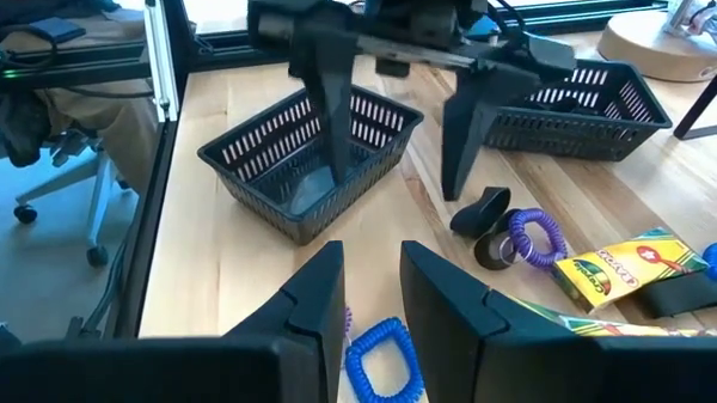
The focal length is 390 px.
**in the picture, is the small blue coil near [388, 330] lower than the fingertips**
Yes.

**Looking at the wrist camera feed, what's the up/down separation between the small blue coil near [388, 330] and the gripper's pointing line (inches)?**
down 4.5

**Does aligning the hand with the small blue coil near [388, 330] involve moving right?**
Yes.

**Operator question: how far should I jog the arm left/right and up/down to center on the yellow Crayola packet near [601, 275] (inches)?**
right 6.3 and down 3.5

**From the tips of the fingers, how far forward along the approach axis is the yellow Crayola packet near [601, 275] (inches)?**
4.8

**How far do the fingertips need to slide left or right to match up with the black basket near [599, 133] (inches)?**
right 8.3

